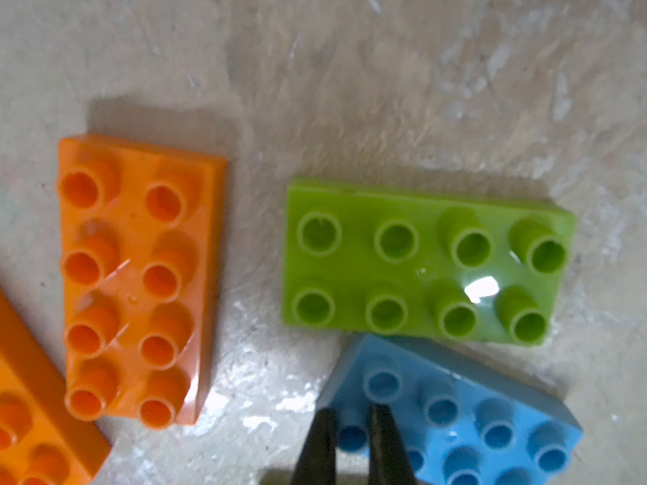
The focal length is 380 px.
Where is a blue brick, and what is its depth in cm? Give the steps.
Position in the image: (491, 436)
Edges: (332, 372), (563, 470)
Size in the image = sqrt((563 - 332)^2 + (470 - 372)^2) = 251 px
Real size ≈ 6.0 cm
Depth = focal length * real size / size in the image = 380 * 6.0 / 251 = 9.1 cm
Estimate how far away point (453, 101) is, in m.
0.078
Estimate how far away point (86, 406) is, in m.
0.085
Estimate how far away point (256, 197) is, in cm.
8.3
